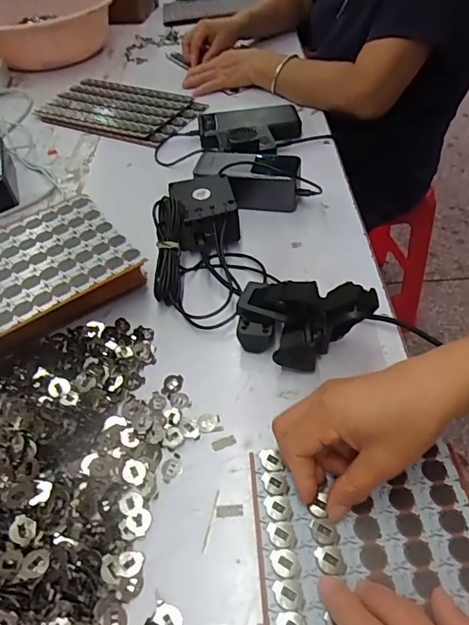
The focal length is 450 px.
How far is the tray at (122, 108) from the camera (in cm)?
81.5
